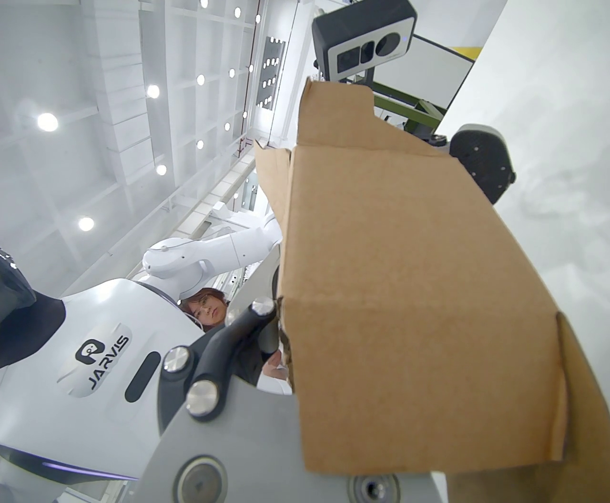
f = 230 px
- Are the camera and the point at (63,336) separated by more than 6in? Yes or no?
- Yes.
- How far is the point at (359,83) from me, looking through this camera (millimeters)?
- 208mm.
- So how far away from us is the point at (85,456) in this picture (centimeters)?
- 23.9cm.
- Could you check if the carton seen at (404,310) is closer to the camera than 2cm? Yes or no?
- No.
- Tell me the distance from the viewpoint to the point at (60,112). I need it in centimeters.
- 319.7cm.
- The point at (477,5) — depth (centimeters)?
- 126.9cm.
